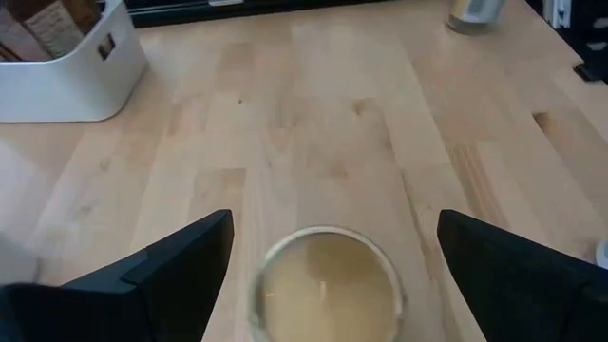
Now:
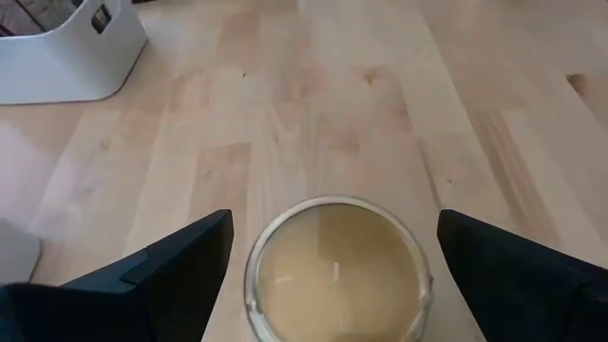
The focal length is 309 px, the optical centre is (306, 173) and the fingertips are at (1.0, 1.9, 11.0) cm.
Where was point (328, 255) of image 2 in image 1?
[318, 277]
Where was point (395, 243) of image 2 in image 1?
[375, 268]
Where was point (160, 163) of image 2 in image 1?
[158, 184]
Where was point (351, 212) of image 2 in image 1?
[339, 240]
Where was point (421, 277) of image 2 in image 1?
[397, 296]
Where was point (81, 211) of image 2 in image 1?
[79, 229]
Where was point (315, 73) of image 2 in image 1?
[307, 103]
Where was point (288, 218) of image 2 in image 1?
[285, 246]
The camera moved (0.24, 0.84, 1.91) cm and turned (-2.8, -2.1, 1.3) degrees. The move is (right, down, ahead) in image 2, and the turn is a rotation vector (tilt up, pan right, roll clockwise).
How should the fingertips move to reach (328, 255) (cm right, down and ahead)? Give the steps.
Match in image 1: (318, 277)
Lens distortion: small
Corrected for the turn = (318, 277) rotated by (2.8, 2.1, -1.3) degrees = (331, 260)
Disparity in y = 260 - 255 = 5 px, too small to triangulate
Depth ≈ 9.9 cm
Right of the camera = (x - centre x) * depth / focal length = (328 - 306) * 9.9 / 309 = 0.7 cm
Down from the camera = (y - centre y) * depth / focal length = (255 - 173) * 9.9 / 309 = 2.6 cm
Offset = (right, down, depth) - fingertips = (0.7, 2.6, 9.9) - (1.0, 1.9, 11.0) = (-0.3, 0.7, -1.1) cm
Between the fingers? yes
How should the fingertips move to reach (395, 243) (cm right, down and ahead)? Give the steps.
Match in image 1: (375, 268)
Lens distortion: small
Corrected for the turn = (375, 268) rotated by (2.8, 2.1, -1.3) degrees = (388, 251)
Disparity in y = 251 - 243 = 8 px, too small to triangulate
Depth ≈ 9.8 cm
Right of the camera = (x - centre x) * depth / focal length = (395 - 306) * 9.8 / 309 = 2.8 cm
Down from the camera = (y - centre y) * depth / focal length = (243 - 173) * 9.8 / 309 = 2.2 cm
Offset = (right, down, depth) - fingertips = (2.8, 2.2, 9.8) - (1.0, 1.9, 11.0) = (1.8, 0.3, -1.2) cm
Between the fingers? yes
